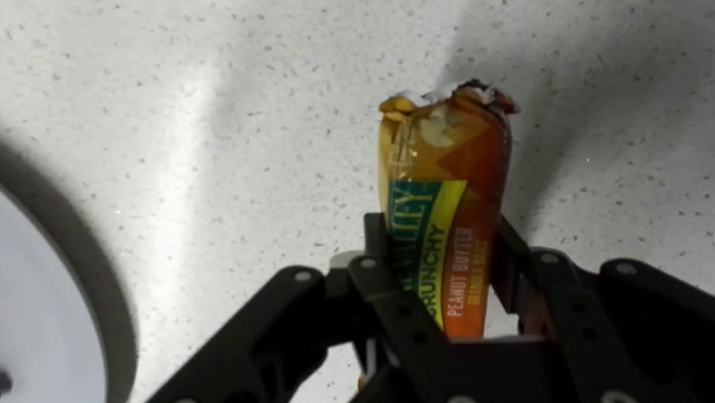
What distance separates the crunchy peanut butter granola bar at (440,221) from the camera, in inches?
Answer:
5.6 inches.
Compute the depth of the point at (400,240) in camera coordinates. (Unit: inches)
Answer:
5.8 inches.
Which would the camera see as farther away: the point at (363,284) or the point at (283,182)?
Answer:
The point at (283,182).
What's the camera's distance to the point at (301,284), in inches?
Answer:
4.5 inches.
Find the distance between the point at (194,42) and the camera. (Unit: inches)
Answer:
7.5 inches.
Quick one: depth of the point at (192,298), in inches?
Answer:
9.3 inches.
